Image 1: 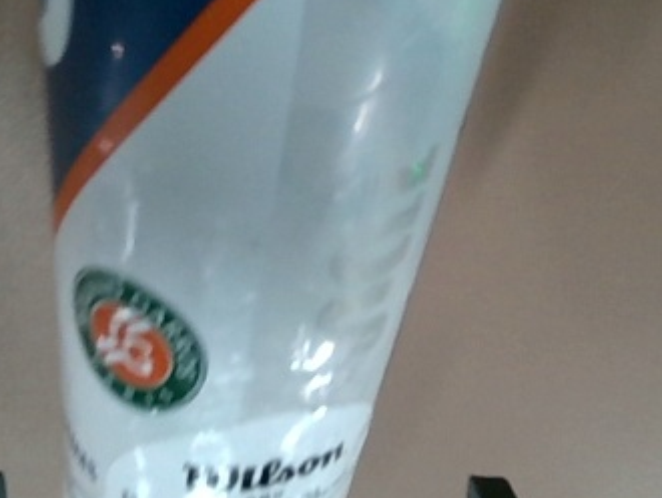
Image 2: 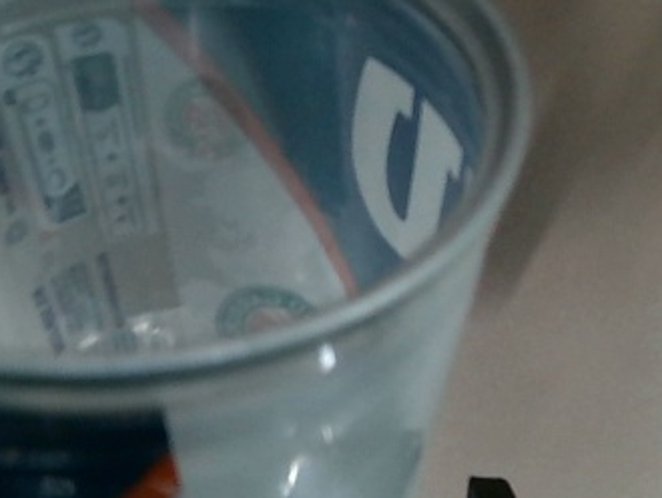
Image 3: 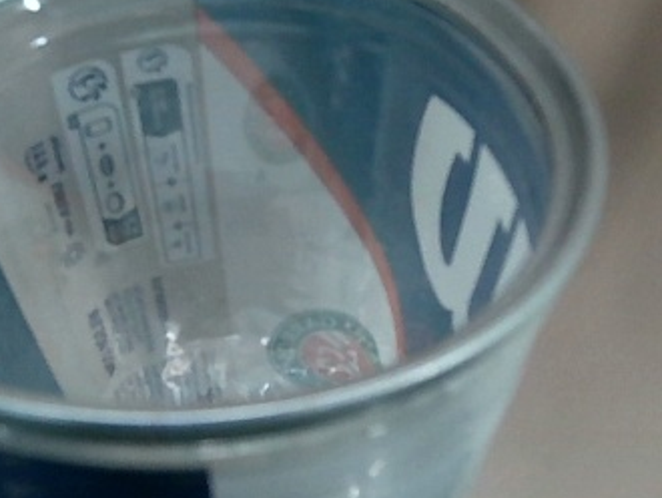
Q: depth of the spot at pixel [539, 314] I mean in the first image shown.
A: 9.6 inches
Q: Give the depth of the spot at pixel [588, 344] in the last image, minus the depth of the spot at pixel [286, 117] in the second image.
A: 1.6 inches
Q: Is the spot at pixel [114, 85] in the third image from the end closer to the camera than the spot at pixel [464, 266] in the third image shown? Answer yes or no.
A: yes
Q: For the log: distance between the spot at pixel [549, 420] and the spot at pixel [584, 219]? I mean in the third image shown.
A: 2.8 inches
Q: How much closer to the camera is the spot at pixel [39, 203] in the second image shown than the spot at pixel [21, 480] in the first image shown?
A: 4.6 inches
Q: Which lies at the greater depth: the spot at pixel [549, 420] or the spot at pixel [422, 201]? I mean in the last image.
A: the spot at pixel [549, 420]
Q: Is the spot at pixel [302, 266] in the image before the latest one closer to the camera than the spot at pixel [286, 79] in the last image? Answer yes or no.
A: no
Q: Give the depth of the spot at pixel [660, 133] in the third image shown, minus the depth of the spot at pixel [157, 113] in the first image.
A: 1.2 inches
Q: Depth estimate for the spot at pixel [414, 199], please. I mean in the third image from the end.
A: 5.1 inches
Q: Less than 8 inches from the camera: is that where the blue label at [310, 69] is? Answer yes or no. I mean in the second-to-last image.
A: yes
